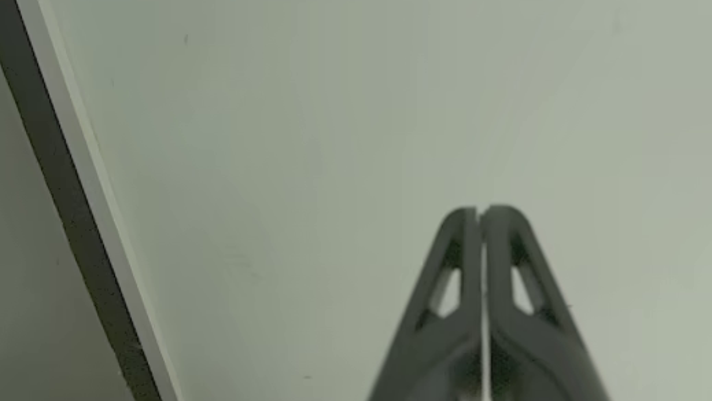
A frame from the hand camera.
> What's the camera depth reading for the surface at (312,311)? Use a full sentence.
Measured from the camera, the surface at (312,311) is 87 cm away.
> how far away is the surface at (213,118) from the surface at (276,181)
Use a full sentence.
The segment joining the surface at (276,181) and the surface at (213,118) has a length of 10 cm.
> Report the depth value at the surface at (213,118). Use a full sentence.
From the lens, the surface at (213,118) is about 74 cm away.
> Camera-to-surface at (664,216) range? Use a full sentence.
From where the picture was taken, the surface at (664,216) is about 70 cm away.
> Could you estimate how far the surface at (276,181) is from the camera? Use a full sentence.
The depth of the surface at (276,181) is 77 cm.
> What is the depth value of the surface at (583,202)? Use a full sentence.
From the lens, the surface at (583,202) is about 71 cm away.
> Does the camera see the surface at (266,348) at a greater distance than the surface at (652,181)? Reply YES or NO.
YES
